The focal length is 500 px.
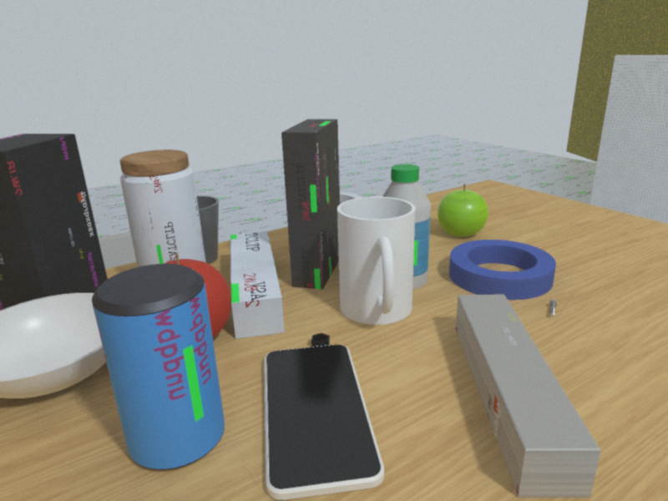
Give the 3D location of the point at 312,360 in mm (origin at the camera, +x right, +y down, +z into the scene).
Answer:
(-18, 93, 422)

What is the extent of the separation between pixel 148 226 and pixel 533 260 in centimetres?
42.8

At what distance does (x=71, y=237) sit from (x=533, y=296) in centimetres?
48.9

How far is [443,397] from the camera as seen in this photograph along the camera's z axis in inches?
15.15

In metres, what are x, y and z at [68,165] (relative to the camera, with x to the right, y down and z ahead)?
(-0.272, -0.087, 0.514)

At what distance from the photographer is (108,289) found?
0.987ft

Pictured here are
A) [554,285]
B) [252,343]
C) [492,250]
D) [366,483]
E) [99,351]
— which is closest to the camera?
[366,483]

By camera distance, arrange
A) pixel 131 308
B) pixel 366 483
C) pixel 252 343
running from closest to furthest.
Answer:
pixel 131 308, pixel 366 483, pixel 252 343

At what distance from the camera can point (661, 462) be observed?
321mm

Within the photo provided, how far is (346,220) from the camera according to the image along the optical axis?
1.514 feet

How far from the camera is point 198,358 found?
1.016 ft

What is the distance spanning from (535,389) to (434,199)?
1.850ft

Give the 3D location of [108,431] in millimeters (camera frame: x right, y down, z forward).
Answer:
(-164, 131, 362)

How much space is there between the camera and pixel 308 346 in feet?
1.495

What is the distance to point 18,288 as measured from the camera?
49.5 centimetres

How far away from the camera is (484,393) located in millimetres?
372

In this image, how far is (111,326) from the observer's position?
28.4 centimetres

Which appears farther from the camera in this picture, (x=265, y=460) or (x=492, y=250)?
(x=492, y=250)

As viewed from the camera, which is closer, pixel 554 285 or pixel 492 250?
pixel 554 285

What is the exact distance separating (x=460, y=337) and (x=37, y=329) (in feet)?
1.281

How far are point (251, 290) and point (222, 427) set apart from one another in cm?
15.3

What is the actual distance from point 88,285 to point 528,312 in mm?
469

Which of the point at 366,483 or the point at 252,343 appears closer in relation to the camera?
the point at 366,483
